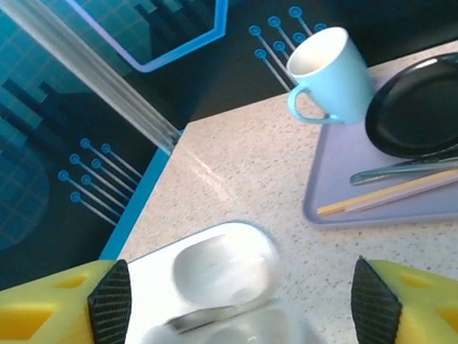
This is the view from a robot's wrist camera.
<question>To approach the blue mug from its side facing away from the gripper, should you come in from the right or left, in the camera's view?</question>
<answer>right</answer>
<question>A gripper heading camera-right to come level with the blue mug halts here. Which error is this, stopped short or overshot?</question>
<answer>stopped short</answer>
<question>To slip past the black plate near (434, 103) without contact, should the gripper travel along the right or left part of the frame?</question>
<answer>left</answer>
